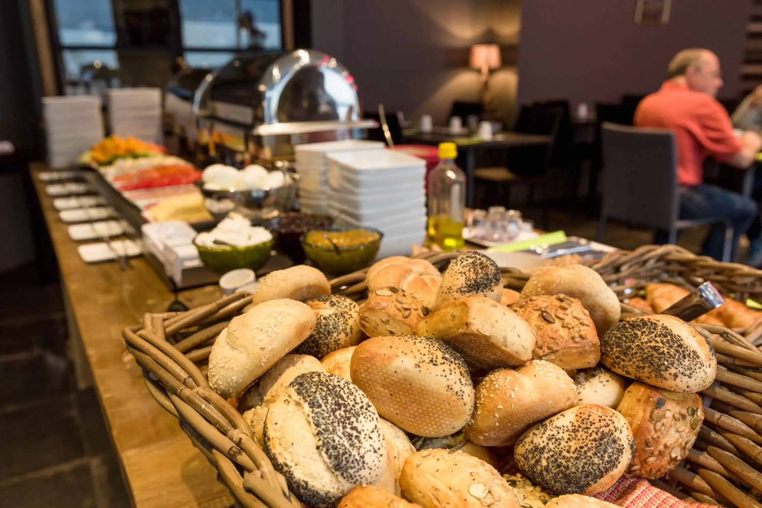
Range to the green bowl with yellow spread @ (x=341, y=248)? Measure in metres.
I'd estimate 1.74 m.
How far off is the dining chair @ (x=646, y=183) from whoever took this picture? Measure in metres.
Close to 3.34 m.
Say the depth of the plastic bottle with yellow cap @ (x=446, y=200). Measure in metres.
2.12 m or so.
Find the distance between point (x=513, y=409) and the camera. Measure in metres.
Its depth is about 1.28 m.
Distance of point (x=504, y=347) from the lens? Measure in metres.
It's roughly 1.29 m from the lens.
I wonder if point (x=285, y=137) is further away from the camera than point (x=718, y=427). True or false?
True.
